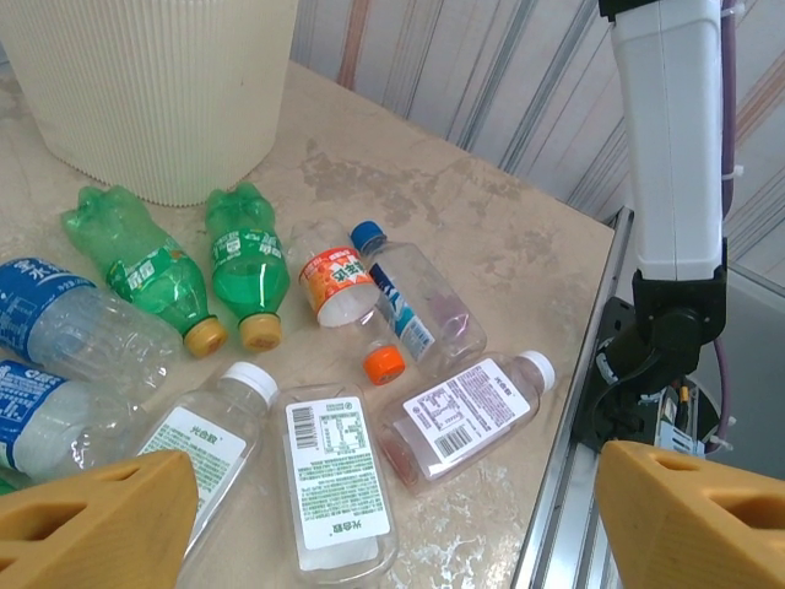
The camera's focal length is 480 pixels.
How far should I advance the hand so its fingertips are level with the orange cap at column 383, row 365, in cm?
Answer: 23.3 centimeters.
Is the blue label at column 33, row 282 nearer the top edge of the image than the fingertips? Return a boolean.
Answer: True.
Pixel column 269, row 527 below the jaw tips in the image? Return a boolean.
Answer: True.
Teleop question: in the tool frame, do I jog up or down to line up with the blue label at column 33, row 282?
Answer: Shift down.
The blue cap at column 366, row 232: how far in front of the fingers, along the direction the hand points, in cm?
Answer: The blue cap at column 366, row 232 is 36.7 centimeters ahead.
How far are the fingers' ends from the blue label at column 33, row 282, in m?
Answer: Close to 0.322 meters.
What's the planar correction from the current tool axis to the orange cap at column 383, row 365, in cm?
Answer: Move the gripper 0.6 centimeters to the left and 13.8 centimeters down.
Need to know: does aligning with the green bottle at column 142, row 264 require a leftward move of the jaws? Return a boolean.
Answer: True
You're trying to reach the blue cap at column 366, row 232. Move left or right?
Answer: I'm going with left.
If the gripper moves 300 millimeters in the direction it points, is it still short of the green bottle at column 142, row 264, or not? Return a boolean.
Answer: False
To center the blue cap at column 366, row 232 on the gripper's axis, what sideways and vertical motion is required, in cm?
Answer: The in-plane displacement from the gripper axis to the blue cap at column 366, row 232 amounts to 2.4 centimeters to the left and 7.9 centimeters down.
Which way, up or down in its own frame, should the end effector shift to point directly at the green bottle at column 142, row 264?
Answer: It's down in the gripper's frame.
